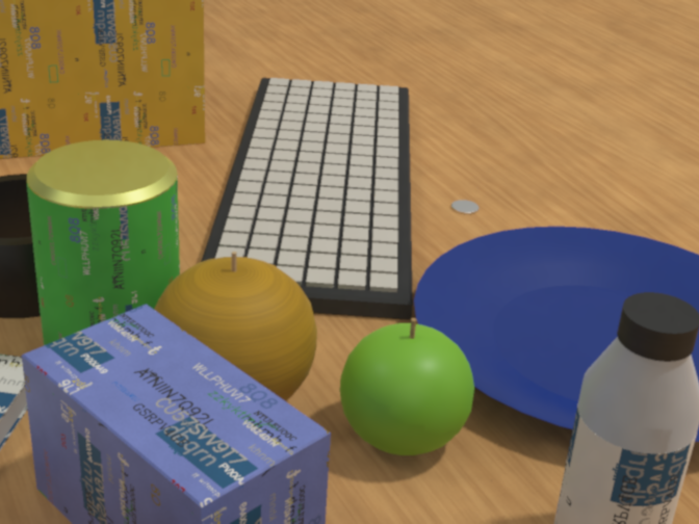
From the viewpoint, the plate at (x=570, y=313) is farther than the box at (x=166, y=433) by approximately 229 millimetres.
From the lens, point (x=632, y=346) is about 414 millimetres away.
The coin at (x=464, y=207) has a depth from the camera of 764 millimetres.
